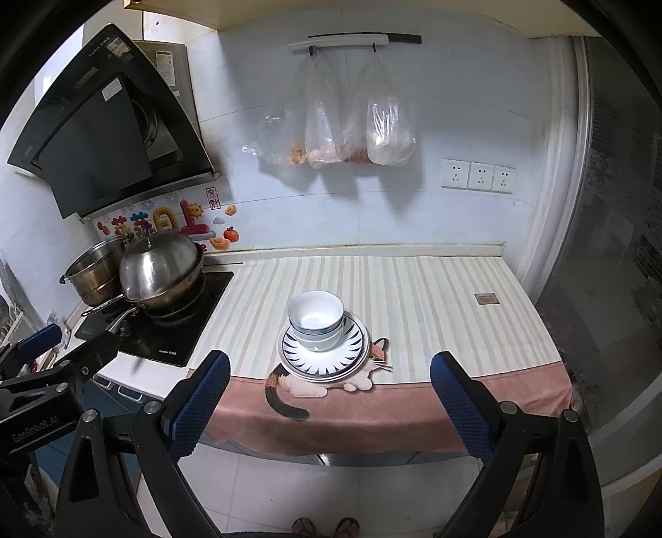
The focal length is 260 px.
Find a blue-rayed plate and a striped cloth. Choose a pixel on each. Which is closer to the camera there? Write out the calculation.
Blue-rayed plate: pixel (336, 363), depth ≈ 52.7 cm
Striped cloth: pixel (419, 303), depth ≈ 68.4 cm
Compare the depths: 52.7 < 68.4
Answer: blue-rayed plate
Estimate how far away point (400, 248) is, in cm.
84.6
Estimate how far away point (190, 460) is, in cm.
93.4
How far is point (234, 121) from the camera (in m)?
0.586
